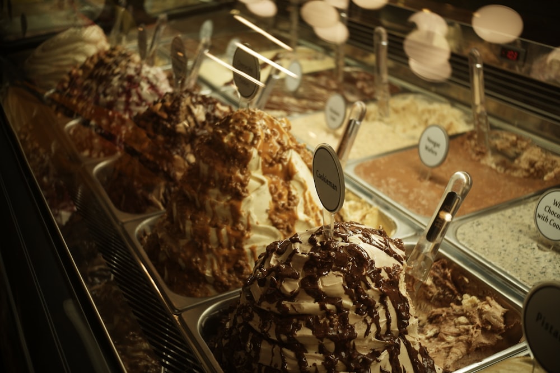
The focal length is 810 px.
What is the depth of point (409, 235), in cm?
112.4
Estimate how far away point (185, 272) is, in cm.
104.1
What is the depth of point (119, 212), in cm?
116.2
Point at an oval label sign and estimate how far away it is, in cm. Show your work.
Pixel: (329, 178)
Edge pixels: (322, 143), (335, 213)
Size in the image = √((335 - 322)² + (213 - 143)²) = 71 px
Real size ≈ 7.5 cm
Depth = focal length · real size / size in the image = 810 · 7.5 / 71 = 85.6 cm
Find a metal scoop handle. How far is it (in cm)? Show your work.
Pixel: (479, 99)
Edge pixels: (473, 48), (484, 152)
Size in the image = √((484 - 473)² + (152 - 48)²) = 105 px
Real size ≈ 16.0 cm
Depth = focal length · real size / size in the image = 810 · 16.0 / 105 = 123.4 cm
